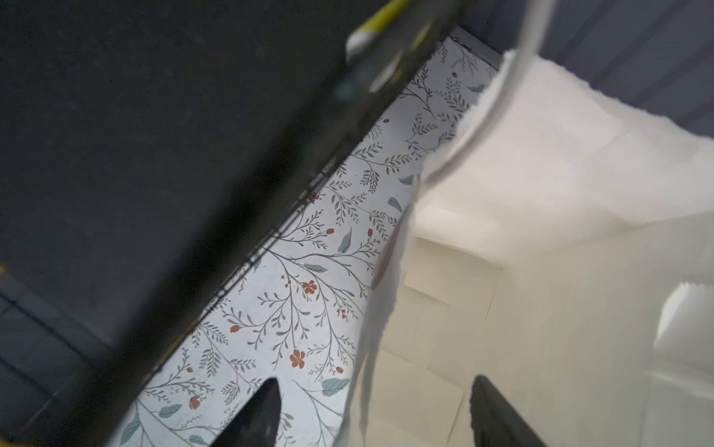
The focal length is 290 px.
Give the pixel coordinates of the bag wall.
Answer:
[543, 194]

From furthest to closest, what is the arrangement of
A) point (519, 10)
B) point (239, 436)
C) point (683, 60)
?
point (519, 10) > point (683, 60) > point (239, 436)

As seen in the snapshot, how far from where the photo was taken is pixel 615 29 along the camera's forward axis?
0.33 metres

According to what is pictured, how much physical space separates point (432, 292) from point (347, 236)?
12.4 centimetres

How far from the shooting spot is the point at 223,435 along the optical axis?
71mm

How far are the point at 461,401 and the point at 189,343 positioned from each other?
316 mm

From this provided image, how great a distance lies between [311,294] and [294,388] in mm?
97

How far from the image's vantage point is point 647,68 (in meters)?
0.34

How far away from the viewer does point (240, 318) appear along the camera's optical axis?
34.7 centimetres

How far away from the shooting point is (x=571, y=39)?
1.220 feet

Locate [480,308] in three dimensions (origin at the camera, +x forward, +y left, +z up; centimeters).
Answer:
(34.4, -15.3, -9.7)

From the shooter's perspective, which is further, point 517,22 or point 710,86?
point 517,22

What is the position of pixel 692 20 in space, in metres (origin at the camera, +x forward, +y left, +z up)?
(0.283, -0.350, 0.198)

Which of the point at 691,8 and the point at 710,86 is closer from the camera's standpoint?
the point at 691,8

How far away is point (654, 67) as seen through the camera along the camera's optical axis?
332 mm

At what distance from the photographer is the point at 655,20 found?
0.30m

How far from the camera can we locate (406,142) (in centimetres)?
39.8

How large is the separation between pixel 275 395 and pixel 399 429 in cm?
28.9
